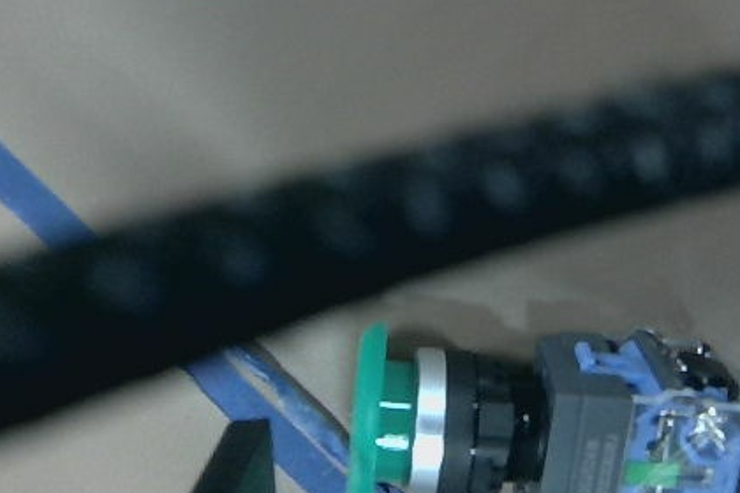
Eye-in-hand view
teleop check: sideways distance from claw to the green-capped button at [543, 456], in centimetres?
Answer: 0.6 centimeters right.
camera to the green-capped button at [543, 456] distance pls
Give it in centimetres.
Answer: 16.3 centimeters.
